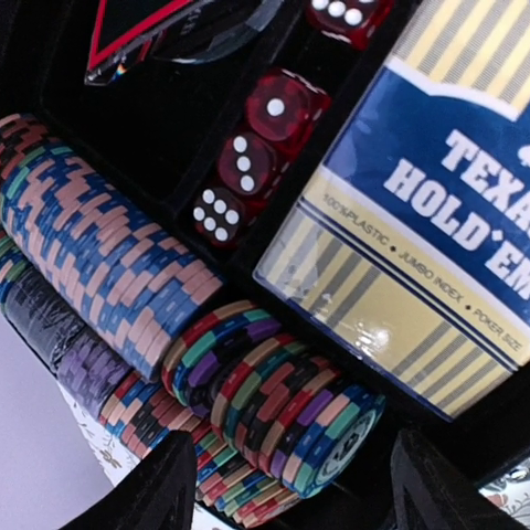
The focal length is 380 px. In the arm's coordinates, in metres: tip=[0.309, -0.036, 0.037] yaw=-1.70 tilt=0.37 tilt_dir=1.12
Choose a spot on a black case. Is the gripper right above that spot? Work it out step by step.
Black case: pixel (35, 54)
Spot straight below the gripper: (295, 449)
Gap right in the picture ~ -0.096 m
Gap up in the picture ~ 0.115 m
Picture right, in the arm's axes = (cos(yaw), sin(yaw)) = (cos(-1.70), sin(-1.70)) = (-0.129, -0.992)
Picture up, in the arm's axes = (-sin(yaw), cos(yaw)) = (0.992, -0.129)
Move = gap right * picture right + gap up * picture up = -0.096 * (-0.129, -0.992) + 0.115 * (0.992, -0.129) = (0.126, 0.080) m
New position = tip + move = (0.309, -0.036) + (0.126, 0.080) = (0.435, 0.044) m
Length of the move = sqrt(0.126**2 + 0.080**2) = 0.149 m
Lined up (within 0.02 m)? 0.149 >= 0.02, so no
